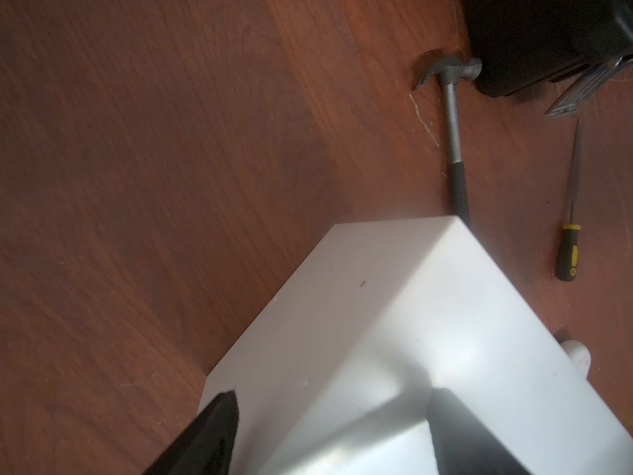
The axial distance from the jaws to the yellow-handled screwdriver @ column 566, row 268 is 202 mm.
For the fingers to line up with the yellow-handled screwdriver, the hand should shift 267 mm right.
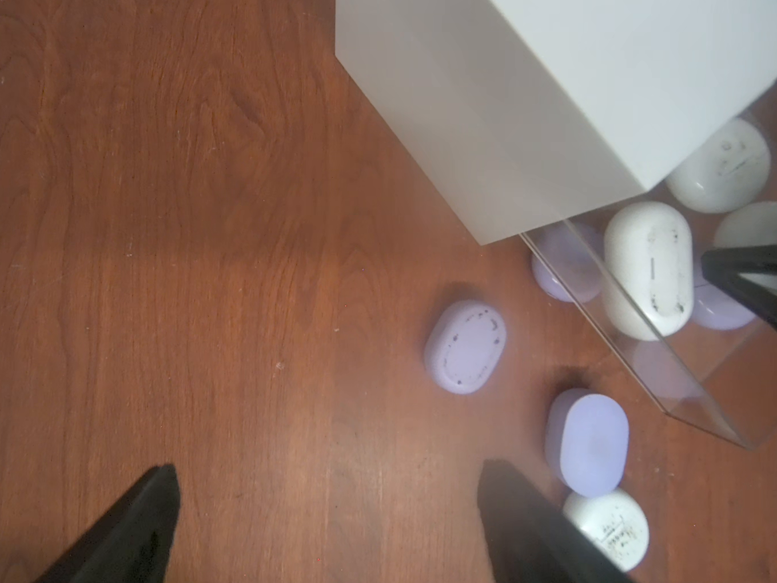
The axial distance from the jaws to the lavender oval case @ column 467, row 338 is 129 mm.
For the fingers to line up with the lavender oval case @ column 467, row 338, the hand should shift 84 mm right.
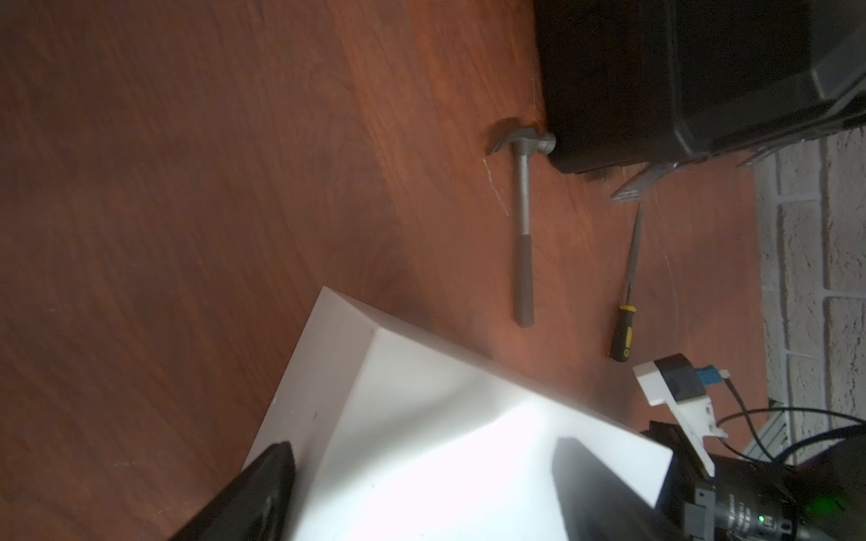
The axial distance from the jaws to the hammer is 225 mm.
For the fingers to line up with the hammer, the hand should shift 86 mm right.
